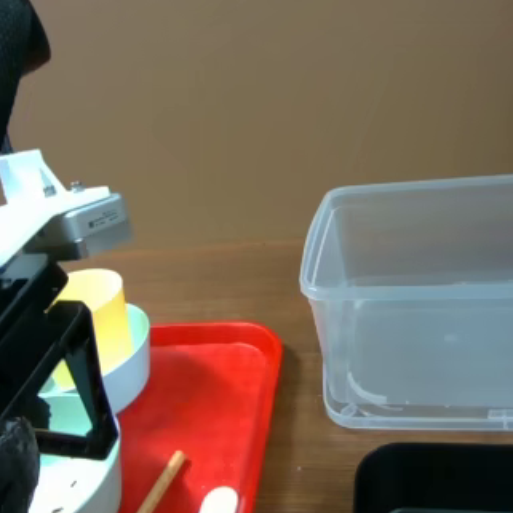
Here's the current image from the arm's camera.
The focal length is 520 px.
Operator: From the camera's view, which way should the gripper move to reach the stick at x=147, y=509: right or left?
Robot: left
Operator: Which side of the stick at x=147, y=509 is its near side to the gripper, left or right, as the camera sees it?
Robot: right
